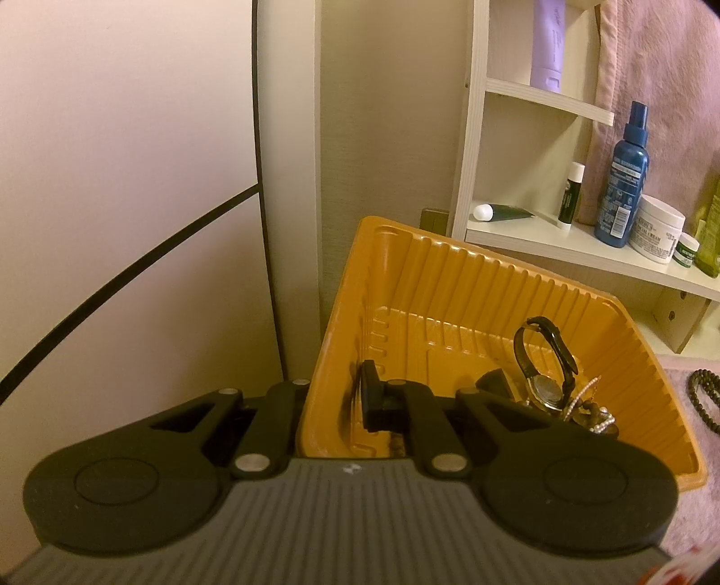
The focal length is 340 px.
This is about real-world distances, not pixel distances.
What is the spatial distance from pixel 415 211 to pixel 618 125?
0.888 ft

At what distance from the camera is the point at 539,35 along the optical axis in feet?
0.63

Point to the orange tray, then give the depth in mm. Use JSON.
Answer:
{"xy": [455, 289], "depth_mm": 259}

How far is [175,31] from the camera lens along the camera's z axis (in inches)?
6.75

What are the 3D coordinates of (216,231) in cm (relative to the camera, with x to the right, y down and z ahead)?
(-13.0, -5.1, 29.8)

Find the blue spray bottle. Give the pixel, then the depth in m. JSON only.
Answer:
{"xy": [623, 175], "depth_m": 0.232}

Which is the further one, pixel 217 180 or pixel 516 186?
pixel 516 186

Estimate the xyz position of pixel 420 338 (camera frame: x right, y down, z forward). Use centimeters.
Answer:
(5.2, 4.1, 25.2)

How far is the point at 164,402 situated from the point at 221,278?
135 millimetres

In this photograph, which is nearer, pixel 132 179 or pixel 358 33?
pixel 132 179

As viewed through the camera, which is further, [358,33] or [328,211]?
[328,211]

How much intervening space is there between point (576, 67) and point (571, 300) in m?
0.24

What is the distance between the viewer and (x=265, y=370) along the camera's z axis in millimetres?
448

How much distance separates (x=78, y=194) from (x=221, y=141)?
0.15 m

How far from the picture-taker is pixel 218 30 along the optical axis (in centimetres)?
21.4

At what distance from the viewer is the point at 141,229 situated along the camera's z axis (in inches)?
8.12

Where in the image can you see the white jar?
(655, 229)

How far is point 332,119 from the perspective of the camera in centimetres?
34.5

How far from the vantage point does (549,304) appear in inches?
9.99

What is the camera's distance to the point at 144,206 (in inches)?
8.04
